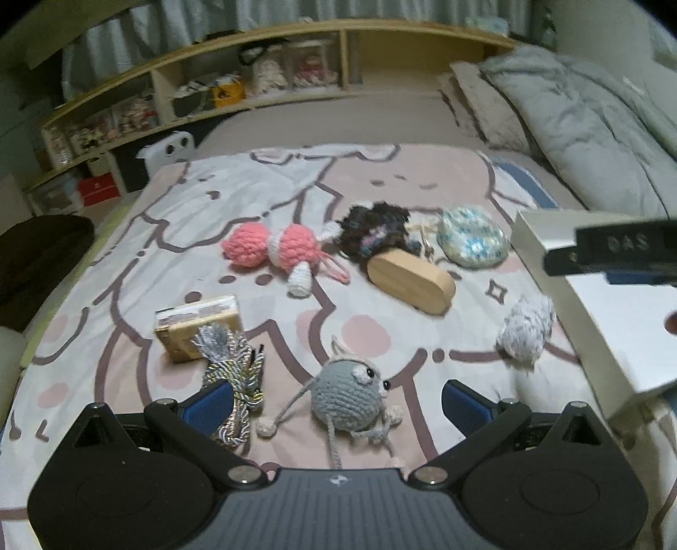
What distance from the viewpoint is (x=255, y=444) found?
21.3 centimetres

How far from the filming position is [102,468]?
5.0 centimetres

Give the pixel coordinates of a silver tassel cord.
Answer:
[235,381]

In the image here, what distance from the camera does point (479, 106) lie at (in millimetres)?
669

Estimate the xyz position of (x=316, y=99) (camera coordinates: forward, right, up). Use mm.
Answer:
(936, -76, 741)

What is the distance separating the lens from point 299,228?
12.77 inches

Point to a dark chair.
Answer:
(38,262)

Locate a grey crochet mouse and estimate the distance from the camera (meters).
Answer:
[345,398], 0.200 meters

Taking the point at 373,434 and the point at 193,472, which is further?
the point at 373,434

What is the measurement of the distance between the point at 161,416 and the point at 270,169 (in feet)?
1.77

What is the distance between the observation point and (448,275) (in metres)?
0.29

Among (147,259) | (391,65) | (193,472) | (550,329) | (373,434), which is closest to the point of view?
(193,472)

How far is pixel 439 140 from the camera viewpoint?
0.67 metres

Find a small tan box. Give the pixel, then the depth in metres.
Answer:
(199,332), 0.231 metres

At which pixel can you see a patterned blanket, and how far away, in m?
[178, 220], 0.427 m

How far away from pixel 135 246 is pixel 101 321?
14.9 centimetres

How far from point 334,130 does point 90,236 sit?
88.6 centimetres

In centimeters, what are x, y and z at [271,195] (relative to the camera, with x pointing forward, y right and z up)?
(47.0, -10.6, 18.1)

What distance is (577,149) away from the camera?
0.47m

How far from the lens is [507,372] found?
0.25 meters

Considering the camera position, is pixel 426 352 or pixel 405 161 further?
pixel 405 161

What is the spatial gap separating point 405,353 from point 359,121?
732 mm
